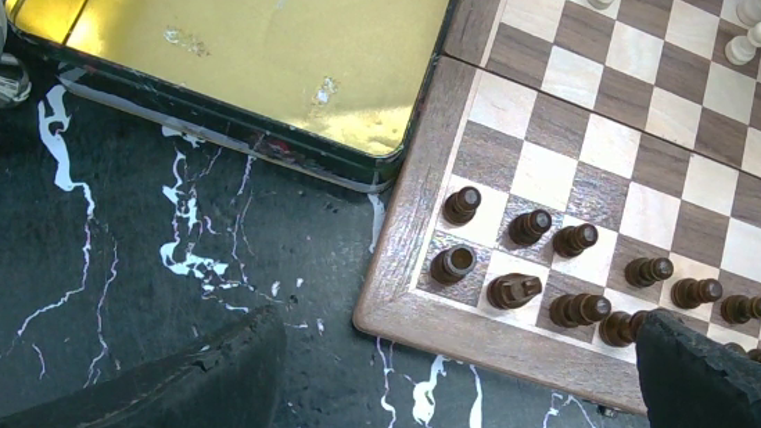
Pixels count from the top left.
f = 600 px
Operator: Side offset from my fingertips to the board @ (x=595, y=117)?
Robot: Laterally, the board @ (x=595, y=117) lies away from the gripper tips by 69mm to the right.
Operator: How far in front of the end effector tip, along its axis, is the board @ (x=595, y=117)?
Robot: The gripper's remaining advance to be level with the board @ (x=595, y=117) is 176mm.
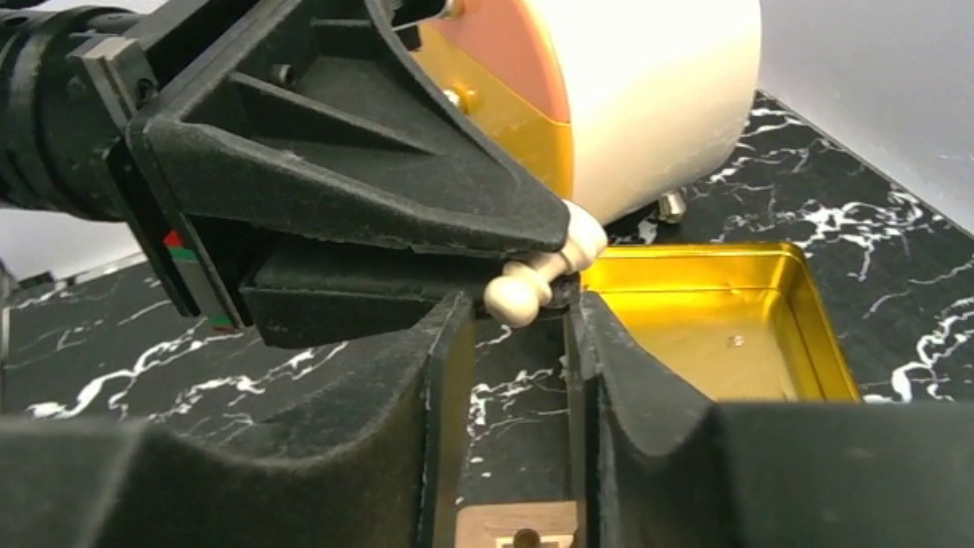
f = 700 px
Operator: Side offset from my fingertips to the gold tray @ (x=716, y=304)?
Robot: Laterally, the gold tray @ (x=716, y=304) lies away from the gripper tips by 131mm to the right.
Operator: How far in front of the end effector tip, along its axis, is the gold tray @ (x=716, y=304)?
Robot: The gripper's remaining advance to be level with the gold tray @ (x=716, y=304) is 204mm.
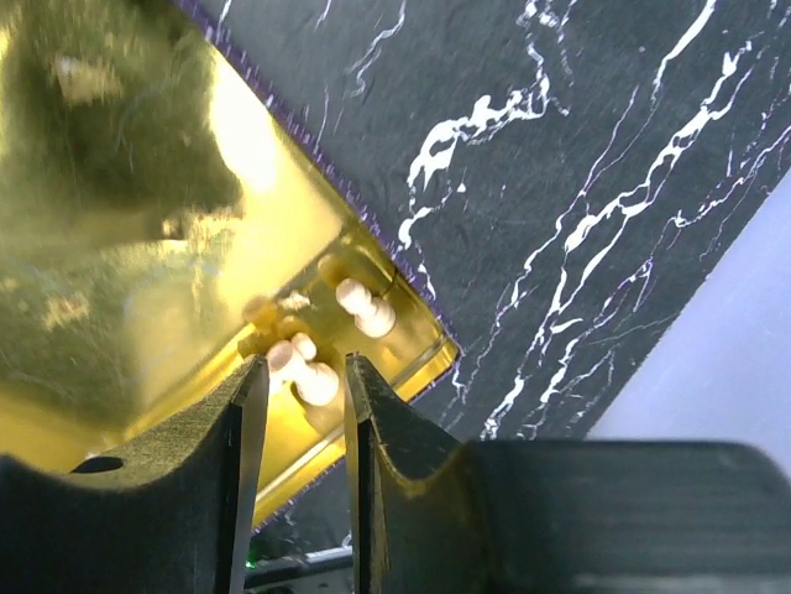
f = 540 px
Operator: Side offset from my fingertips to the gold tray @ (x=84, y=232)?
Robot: Laterally, the gold tray @ (x=84, y=232) lies away from the gripper tips by 67mm to the left.
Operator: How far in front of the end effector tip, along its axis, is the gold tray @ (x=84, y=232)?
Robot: The gripper's remaining advance to be level with the gold tray @ (x=84, y=232) is 40mm.
